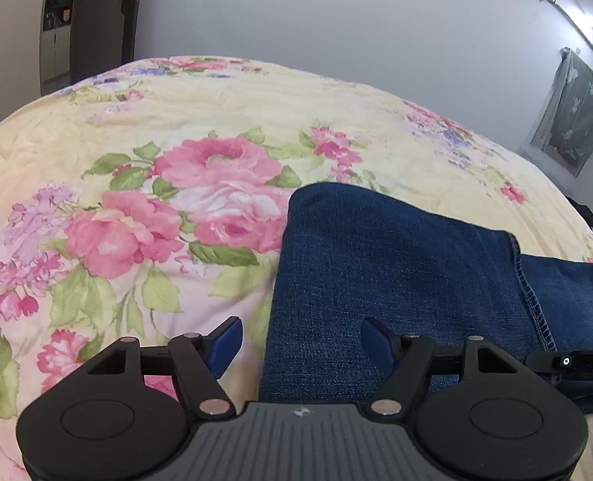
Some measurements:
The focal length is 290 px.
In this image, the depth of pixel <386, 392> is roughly 6 centimetres.
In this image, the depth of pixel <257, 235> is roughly 25 centimetres.
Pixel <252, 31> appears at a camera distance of 152 centimetres.
